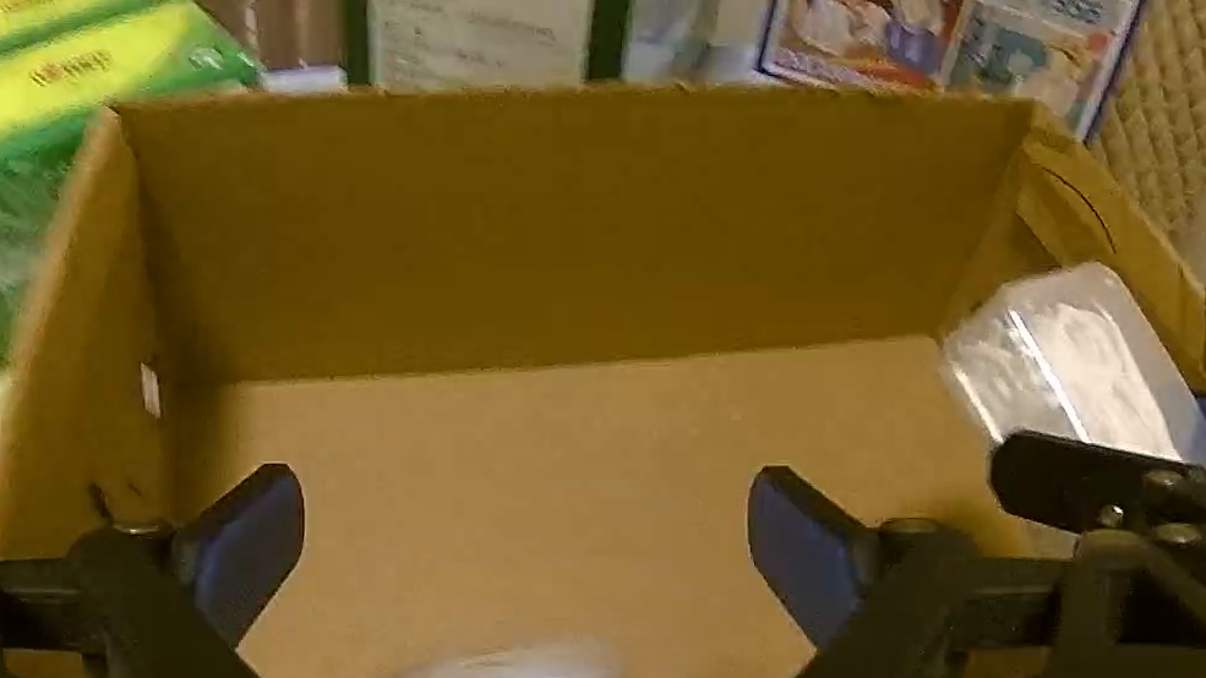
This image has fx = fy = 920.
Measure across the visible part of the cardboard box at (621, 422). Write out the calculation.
Physical size ≈ 18.1 cm
Edge pixels: (621, 658), (623, 88)
Size in pixels = √((623 - 621)² + (658 - 88)²) = 570 px
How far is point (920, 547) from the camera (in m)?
0.092
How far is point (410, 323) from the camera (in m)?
0.329
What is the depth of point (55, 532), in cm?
17.4
